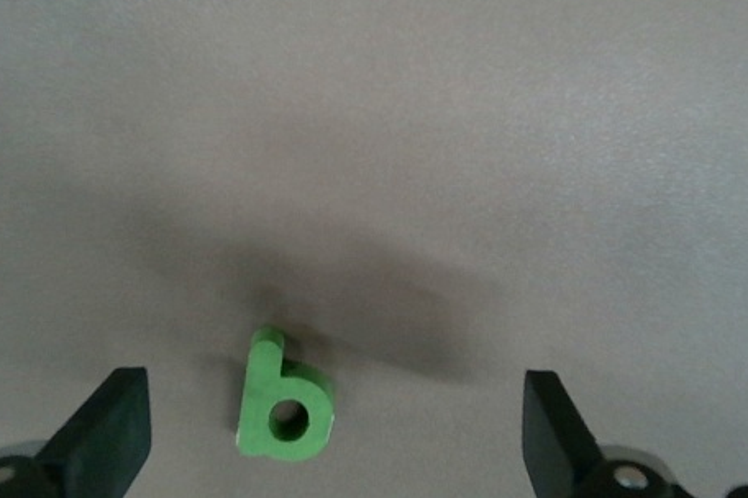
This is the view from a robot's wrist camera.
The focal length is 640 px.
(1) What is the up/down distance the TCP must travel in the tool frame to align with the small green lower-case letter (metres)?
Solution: up by 0.007
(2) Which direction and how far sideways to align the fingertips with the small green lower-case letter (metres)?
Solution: left by 0.014
